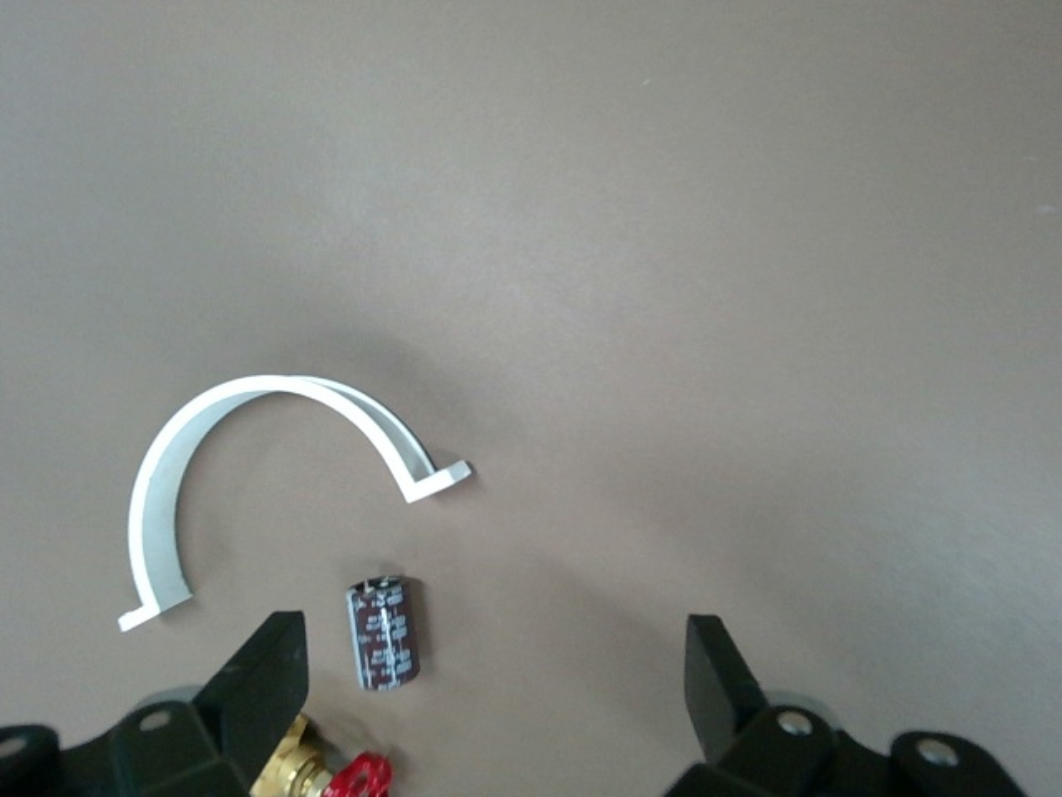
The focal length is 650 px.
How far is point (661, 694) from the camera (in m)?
0.303
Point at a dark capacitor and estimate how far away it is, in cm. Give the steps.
Pixel: (385, 631)
Opposite edges: (375, 578), (391, 689)
Apparent span = sqrt((391 - 375)**2 + (689 - 578)**2) = 112 px
True span ~ 5.2 cm
Depth = focal length * true span / apparent span = 650 * 5.2 / 112 = 30.2 cm
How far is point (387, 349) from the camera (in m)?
0.321
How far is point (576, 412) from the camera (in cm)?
30.5
